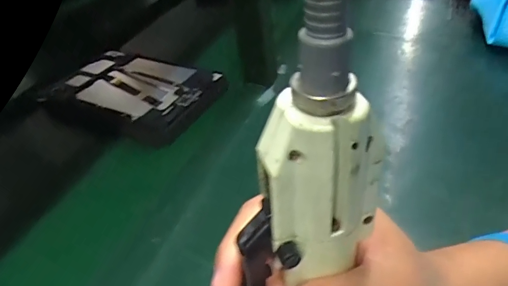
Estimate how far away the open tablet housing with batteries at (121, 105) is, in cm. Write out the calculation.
Edges: (38, 101), (226, 81)
True size ≈ 27.7 cm
Apparent size = √((226 − 38)² + (101 − 81)²) = 189 px
Focal length ≈ 390 px
Distance = focal length × true size / apparent size = 390 × 27.7 / 189 = 57.2 cm
